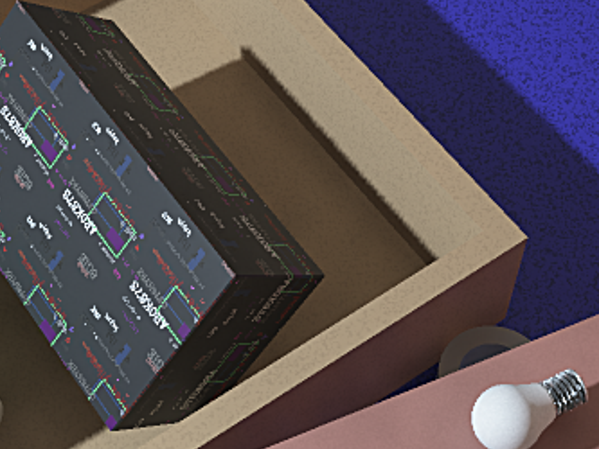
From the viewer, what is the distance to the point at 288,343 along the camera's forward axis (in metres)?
0.670

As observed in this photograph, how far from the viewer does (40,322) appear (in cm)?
62.1

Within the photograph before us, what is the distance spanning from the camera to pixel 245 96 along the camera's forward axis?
74.9 cm

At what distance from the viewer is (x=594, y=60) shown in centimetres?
76.7

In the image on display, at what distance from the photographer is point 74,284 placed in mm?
610

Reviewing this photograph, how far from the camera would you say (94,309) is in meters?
0.602

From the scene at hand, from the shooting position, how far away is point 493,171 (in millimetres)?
727
